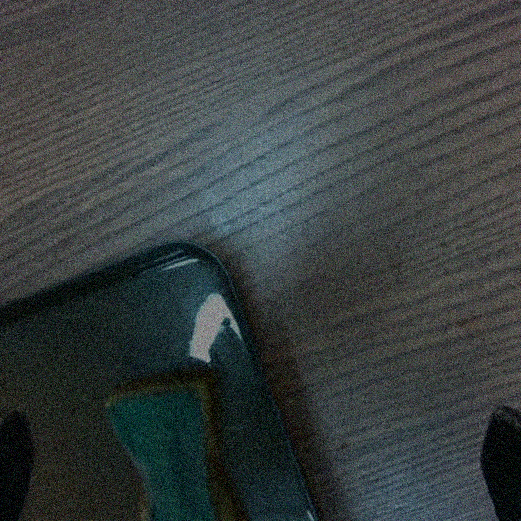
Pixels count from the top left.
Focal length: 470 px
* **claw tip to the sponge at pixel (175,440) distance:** 6.1 in.
